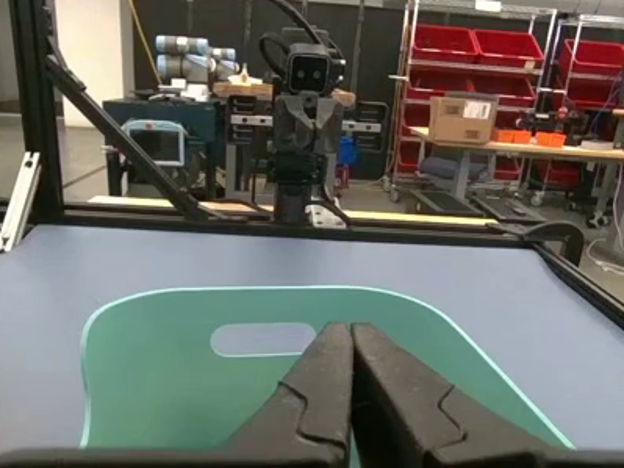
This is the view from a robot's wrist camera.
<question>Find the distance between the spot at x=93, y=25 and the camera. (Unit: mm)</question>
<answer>4718</answer>
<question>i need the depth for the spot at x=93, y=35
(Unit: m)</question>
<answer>4.735</answer>
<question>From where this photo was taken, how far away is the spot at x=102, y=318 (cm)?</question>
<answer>24.7</answer>
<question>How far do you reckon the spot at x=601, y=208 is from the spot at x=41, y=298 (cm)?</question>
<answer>438.9</answer>
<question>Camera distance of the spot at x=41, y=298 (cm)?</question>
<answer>51.5</answer>
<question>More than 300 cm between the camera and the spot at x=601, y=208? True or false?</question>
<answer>true</answer>
